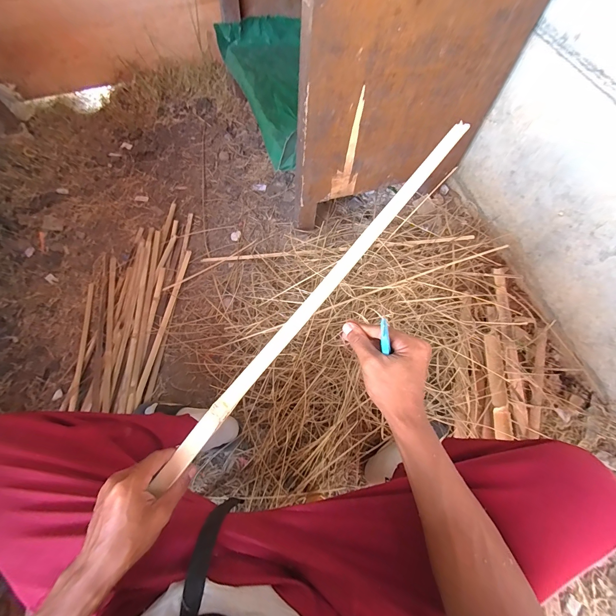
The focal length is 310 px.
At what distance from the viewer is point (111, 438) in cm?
51.0

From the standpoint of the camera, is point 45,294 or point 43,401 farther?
point 45,294

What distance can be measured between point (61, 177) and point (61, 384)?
72.8cm

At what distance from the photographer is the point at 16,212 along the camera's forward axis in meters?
0.995

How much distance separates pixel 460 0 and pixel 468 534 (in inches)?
32.00

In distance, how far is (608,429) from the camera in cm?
69.3

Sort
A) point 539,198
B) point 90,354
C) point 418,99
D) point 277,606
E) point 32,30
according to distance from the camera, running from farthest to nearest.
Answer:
point 32,30 → point 90,354 → point 539,198 → point 418,99 → point 277,606

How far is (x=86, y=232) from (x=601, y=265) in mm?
1409

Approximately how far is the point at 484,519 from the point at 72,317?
105.3cm

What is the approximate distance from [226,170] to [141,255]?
1.374 feet

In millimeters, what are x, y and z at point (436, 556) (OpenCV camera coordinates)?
(125, 241, 296)

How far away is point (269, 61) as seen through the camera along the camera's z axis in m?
1.026

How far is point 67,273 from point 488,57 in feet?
4.090

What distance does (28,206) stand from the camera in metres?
1.007

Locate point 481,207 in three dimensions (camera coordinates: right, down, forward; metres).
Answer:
(0.530, -0.307, 0.935)

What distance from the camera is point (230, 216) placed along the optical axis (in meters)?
1.015

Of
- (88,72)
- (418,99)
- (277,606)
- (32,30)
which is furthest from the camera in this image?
(88,72)

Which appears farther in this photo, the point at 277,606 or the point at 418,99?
the point at 418,99

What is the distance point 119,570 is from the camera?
306 mm

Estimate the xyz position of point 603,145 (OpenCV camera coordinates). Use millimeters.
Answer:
(585, -321, 605)

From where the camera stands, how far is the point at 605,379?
0.709 meters

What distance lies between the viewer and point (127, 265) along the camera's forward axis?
94.0 centimetres

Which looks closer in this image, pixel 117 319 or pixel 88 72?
pixel 117 319
